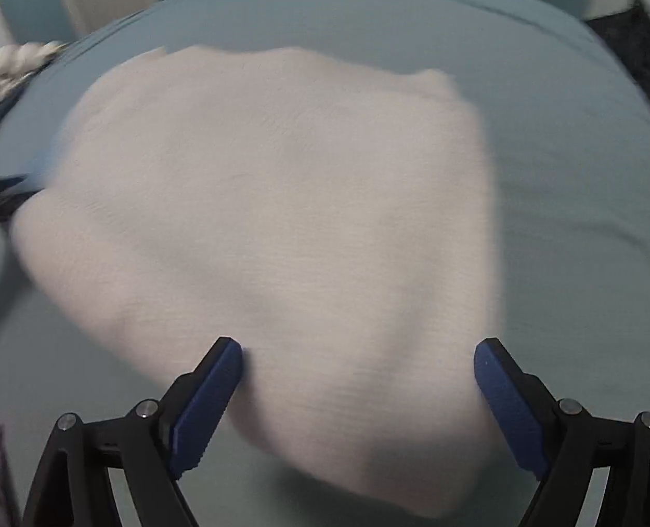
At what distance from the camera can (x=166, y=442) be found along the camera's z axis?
0.221 ft

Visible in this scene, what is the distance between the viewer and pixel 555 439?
60mm

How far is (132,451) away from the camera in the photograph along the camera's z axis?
59 mm

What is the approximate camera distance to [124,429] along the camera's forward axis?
0.219 ft
